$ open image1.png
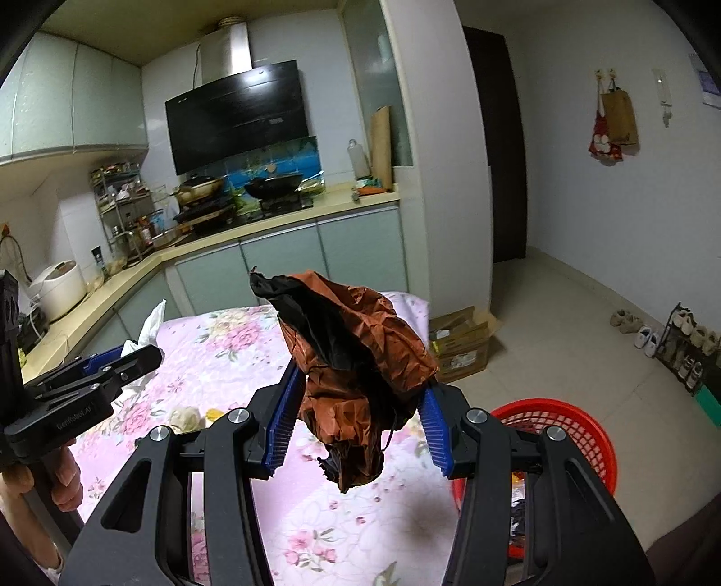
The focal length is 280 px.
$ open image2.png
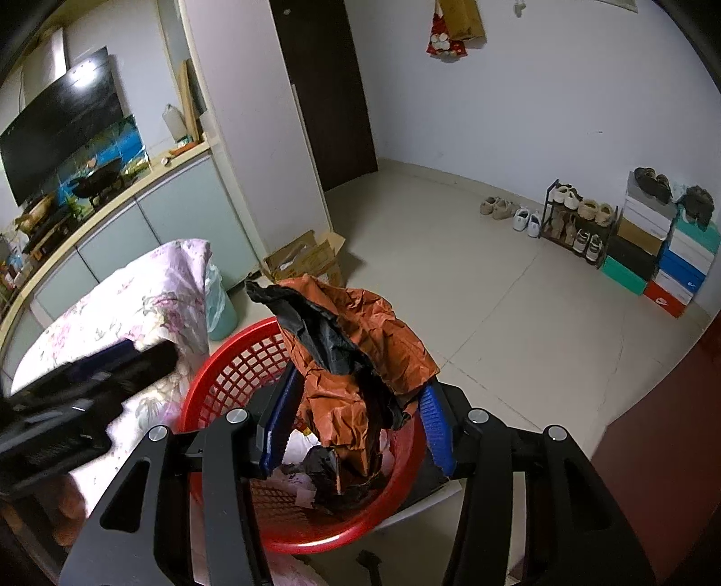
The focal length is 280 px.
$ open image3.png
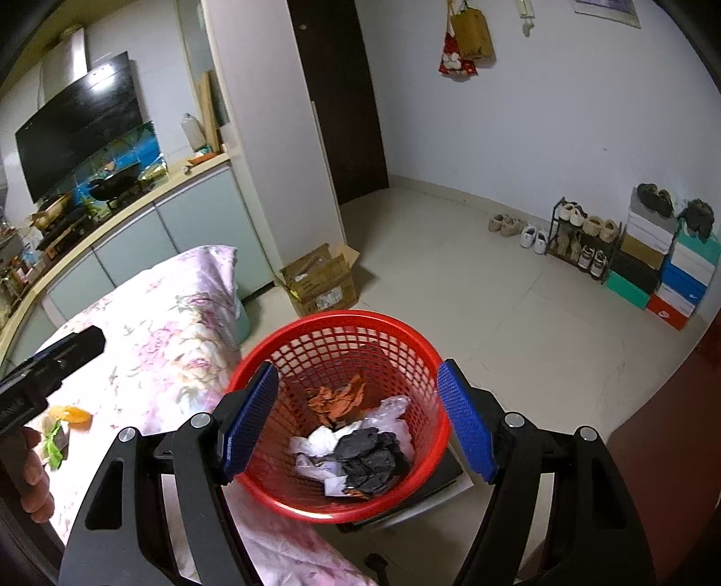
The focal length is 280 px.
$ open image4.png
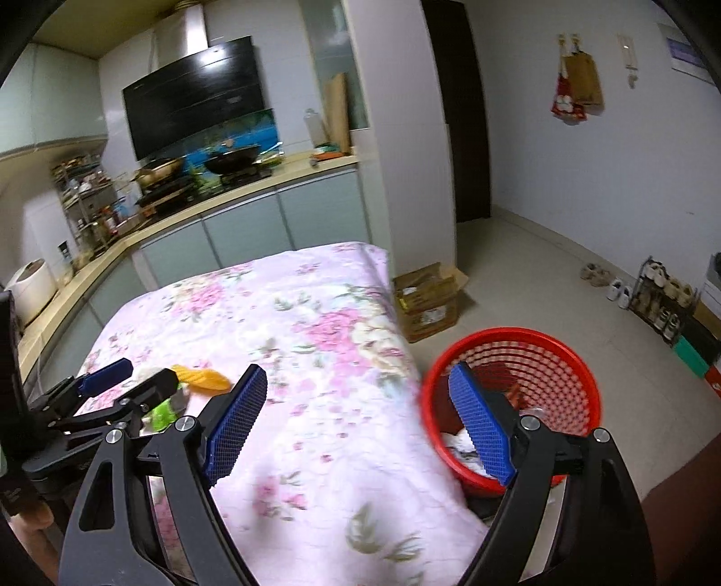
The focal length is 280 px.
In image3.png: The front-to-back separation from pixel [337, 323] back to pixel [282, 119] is 21.4 inches.
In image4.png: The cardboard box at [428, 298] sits 44.7 inches from the camera.
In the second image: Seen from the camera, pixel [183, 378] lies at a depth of 9.0 inches.
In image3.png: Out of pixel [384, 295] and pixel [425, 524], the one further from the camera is pixel [384, 295].
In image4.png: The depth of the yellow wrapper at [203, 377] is 10.4 inches.
